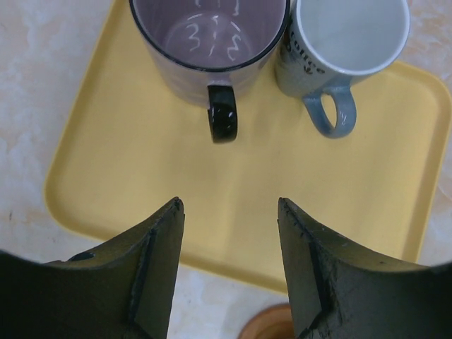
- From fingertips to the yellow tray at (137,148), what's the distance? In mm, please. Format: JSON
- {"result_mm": 113}
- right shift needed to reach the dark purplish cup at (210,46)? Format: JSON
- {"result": false}
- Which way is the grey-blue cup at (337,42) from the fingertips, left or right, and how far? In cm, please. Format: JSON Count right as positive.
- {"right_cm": 8.3}
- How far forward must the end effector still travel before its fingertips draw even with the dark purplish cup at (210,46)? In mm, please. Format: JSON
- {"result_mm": 146}
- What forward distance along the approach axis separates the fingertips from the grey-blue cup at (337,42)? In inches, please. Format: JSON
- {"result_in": 5.3}
